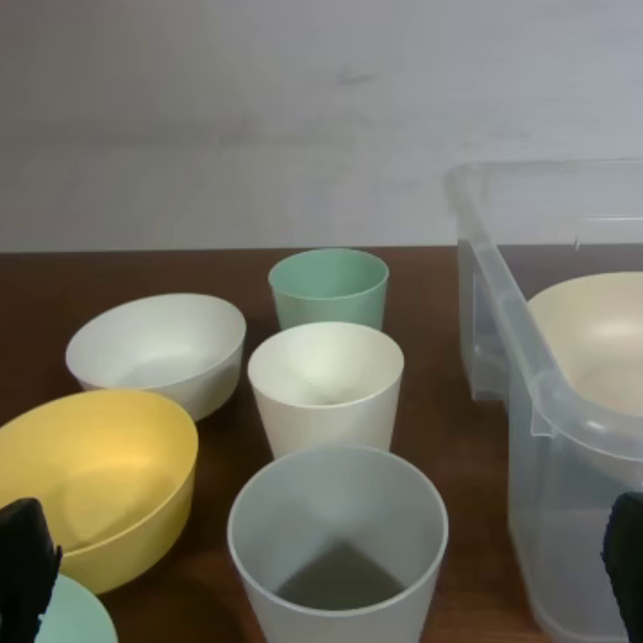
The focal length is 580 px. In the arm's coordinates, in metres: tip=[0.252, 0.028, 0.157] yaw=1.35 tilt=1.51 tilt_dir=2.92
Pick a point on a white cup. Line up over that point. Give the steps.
White cup: at (324, 368)
Spot straight below the gripper: below the image
Gap right in the image ≈ -0.012 m
Gap up in the image ≈ 0.208 m
Image right, in the arm's axes = (cos(yaw), sin(yaw)) = (cos(1.35), sin(1.35)) = (0.219, 0.976)
Image up, in the arm's axes = (-sin(yaw), cos(yaw)) = (-0.976, 0.219)
Move = gap right × image right + gap up × image up = -0.012 × (0.219, 0.976) + 0.208 × (-0.976, 0.219) = (-0.206, 0.034) m
Target = tip + move = (0.252, 0.028) + (-0.206, 0.034) = (0.046, 0.062) m
Distance to move = √((-0.206)² + 0.034²) = 0.209 m
Lined up before moving (within 0.02 m)? 0.209 ≥ 0.02, so no
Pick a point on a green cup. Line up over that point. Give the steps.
Green cup: at (327, 283)
Spot straight below the gripper: below the image
Gap right in the image ≈ -0.012 m
Gap up in the image ≈ 0.304 m
Image right, in the arm's axes = (cos(yaw), sin(yaw)) = (cos(1.35), sin(1.35)) = (0.219, 0.976)
Image up, in the arm's axes = (-sin(yaw), cos(yaw)) = (-0.976, 0.219)
Move = gap right × image right + gap up × image up = -0.012 × (0.219, 0.976) + 0.304 × (-0.976, 0.219) = (-0.299, 0.055) m
Target = tip + move = (0.252, 0.028) + (-0.299, 0.055) = (-0.047, 0.083) m
Distance to move = √((-0.299)² + 0.055²) = 0.304 m
Lined up before moving (within 0.02 m)? 0.304 ≥ 0.02, so no
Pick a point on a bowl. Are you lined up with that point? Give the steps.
Bowl: at (93, 454)
Spot straight below the gripper: below the image
Gap right in the image ≈ -0.151 m
Gap up in the image ≈ 0.193 m
Image right, in the arm's axes = (cos(yaw), sin(yaw)) = (cos(1.35), sin(1.35)) = (0.219, 0.976)
Image up, in the arm's axes = (-sin(yaw), cos(yaw)) = (-0.976, 0.219)
Move = gap right × image right + gap up × image up = -0.151 × (0.219, 0.976) + 0.193 × (-0.976, 0.219) = (-0.221, -0.105) m
Target = tip + move = (0.252, 0.028) + (-0.221, -0.105) = (0.031, -0.077) m
Distance to move = √((-0.221)² + (-0.105)²) = 0.245 m
Lined up (within 0.02 m)? 0.245 ≥ 0.02, so no
